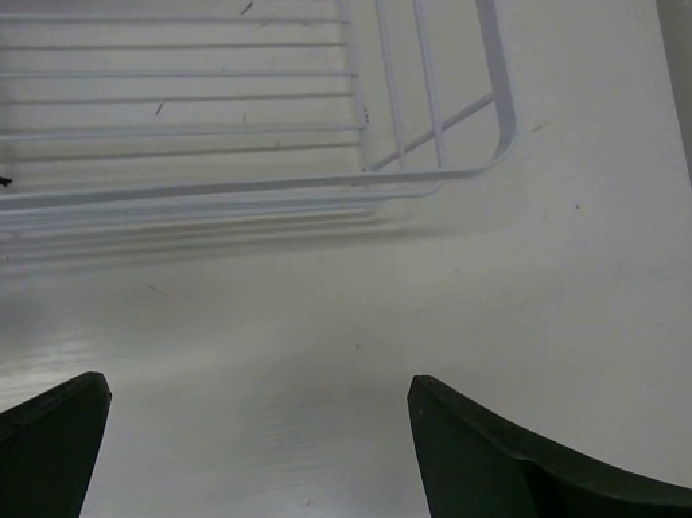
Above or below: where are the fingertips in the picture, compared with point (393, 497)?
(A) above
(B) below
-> A
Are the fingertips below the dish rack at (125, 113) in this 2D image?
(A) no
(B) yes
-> B
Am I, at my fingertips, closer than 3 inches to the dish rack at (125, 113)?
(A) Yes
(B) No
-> B
